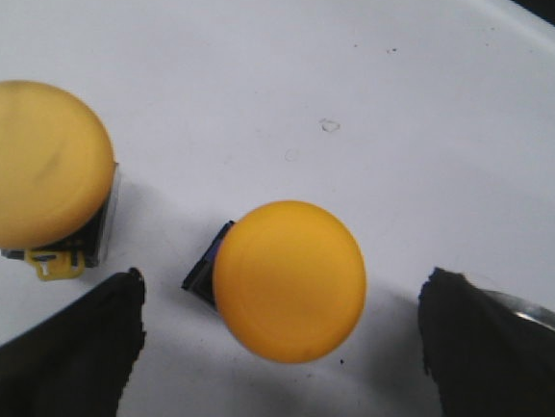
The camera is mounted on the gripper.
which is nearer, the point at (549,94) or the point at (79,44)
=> the point at (79,44)
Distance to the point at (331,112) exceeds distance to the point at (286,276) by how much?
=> 9.6 cm
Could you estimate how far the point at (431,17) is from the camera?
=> 23.5 cm
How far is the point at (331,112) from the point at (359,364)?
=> 10.8 cm
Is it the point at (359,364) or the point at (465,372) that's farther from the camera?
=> the point at (359,364)
